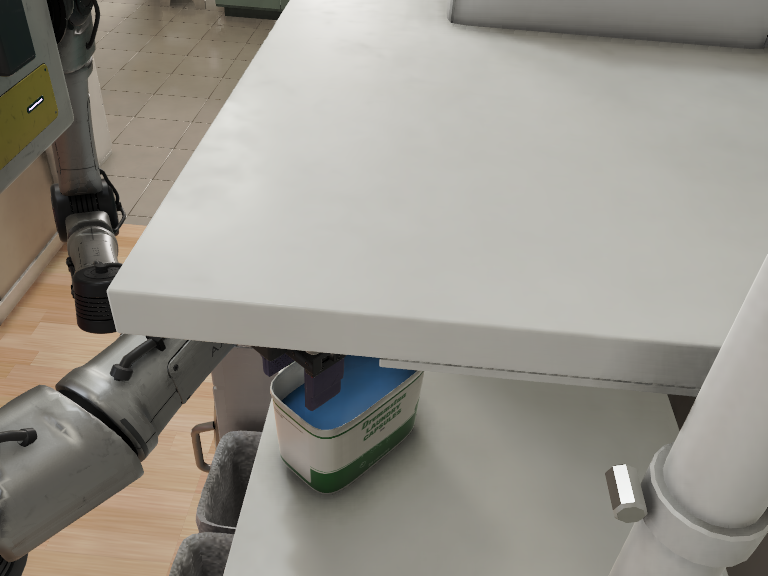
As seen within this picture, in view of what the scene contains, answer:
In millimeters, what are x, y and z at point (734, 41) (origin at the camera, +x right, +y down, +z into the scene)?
(355, -250, 698)

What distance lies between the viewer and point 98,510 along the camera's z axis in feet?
5.85

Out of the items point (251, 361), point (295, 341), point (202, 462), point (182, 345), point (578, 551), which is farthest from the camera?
point (202, 462)

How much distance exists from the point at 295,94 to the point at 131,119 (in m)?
3.33

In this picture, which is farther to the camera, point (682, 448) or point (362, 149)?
point (362, 149)

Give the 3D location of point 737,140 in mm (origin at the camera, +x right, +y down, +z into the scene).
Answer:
(270, -113, 527)

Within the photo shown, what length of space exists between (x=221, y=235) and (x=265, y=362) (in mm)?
304

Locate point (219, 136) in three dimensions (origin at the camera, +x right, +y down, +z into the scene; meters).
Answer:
(-0.115, -0.106, 0.483)

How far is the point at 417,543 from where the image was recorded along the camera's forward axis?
714 mm

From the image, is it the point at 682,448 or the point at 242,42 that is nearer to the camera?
the point at 682,448

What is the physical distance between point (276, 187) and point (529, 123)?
0.700ft

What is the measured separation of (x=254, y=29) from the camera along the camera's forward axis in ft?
15.58

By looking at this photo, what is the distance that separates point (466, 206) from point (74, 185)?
2.836 feet

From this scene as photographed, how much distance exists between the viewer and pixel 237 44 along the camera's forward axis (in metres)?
4.50

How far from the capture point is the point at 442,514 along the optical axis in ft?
2.44

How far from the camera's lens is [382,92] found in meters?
0.56

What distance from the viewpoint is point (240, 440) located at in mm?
1178

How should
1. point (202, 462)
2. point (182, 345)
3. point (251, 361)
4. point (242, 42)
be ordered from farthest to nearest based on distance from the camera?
point (242, 42) → point (202, 462) → point (251, 361) → point (182, 345)

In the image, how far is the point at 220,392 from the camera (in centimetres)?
117.4

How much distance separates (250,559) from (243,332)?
0.42 m

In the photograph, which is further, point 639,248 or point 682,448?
point 639,248

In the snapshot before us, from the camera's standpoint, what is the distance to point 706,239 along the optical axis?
41.4 centimetres

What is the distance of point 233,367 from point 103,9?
4653 mm
